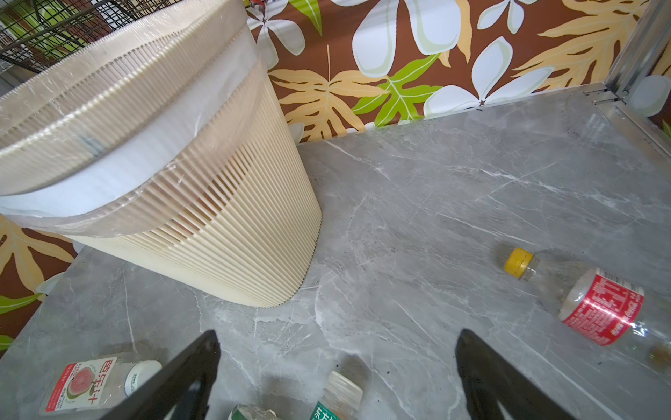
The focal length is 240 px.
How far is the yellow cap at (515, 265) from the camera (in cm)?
25.7
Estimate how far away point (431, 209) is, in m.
0.374
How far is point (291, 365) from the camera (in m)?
0.304
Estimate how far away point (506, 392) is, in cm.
6.6
